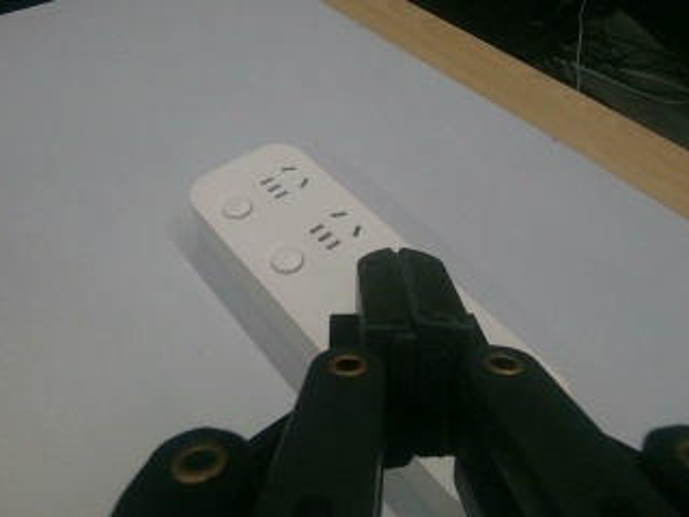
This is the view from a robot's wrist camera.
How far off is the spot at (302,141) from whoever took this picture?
approximately 31.6 cm
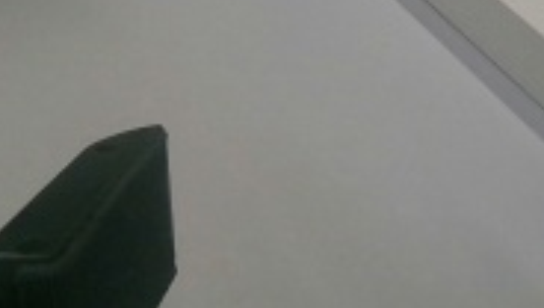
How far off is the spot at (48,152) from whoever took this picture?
approximately 25.1 cm
